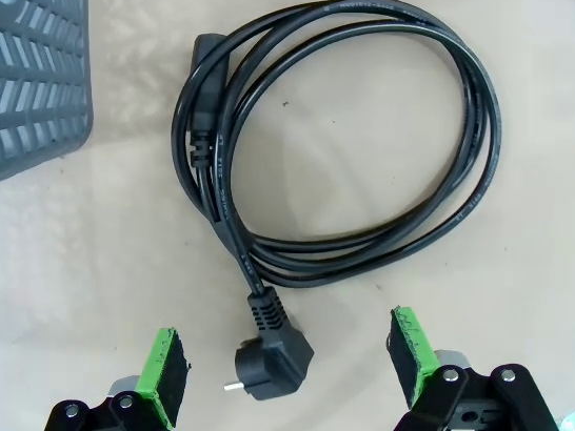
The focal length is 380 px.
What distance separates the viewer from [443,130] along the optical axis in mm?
195

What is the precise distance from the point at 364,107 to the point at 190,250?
12.0 centimetres

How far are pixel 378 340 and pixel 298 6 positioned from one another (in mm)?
194

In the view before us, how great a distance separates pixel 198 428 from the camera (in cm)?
23.7

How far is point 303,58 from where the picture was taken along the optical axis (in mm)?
180

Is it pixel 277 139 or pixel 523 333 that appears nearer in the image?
pixel 277 139

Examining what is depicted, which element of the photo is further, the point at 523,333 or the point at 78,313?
the point at 523,333

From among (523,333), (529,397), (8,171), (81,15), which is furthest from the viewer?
(523,333)

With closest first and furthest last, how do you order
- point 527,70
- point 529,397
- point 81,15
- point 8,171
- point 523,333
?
point 529,397
point 8,171
point 81,15
point 527,70
point 523,333

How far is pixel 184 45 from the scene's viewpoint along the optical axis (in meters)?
0.174

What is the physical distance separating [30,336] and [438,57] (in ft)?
1.018

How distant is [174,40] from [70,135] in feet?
0.229

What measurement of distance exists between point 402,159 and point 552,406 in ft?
0.989

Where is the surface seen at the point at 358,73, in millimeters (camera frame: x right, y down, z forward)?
(37, -73, 184)

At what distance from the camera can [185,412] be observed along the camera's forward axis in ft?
0.761

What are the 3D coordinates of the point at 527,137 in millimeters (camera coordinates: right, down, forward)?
(148, -48, 200)

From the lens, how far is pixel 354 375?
23.3 cm

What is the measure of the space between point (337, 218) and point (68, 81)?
0.501ft

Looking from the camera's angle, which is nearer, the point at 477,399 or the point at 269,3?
the point at 477,399

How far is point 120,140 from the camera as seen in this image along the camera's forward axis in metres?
0.183

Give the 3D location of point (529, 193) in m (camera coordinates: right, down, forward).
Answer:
(0.155, -0.013, 0.210)

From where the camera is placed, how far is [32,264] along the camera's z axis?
197 mm

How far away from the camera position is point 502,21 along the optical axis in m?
0.180
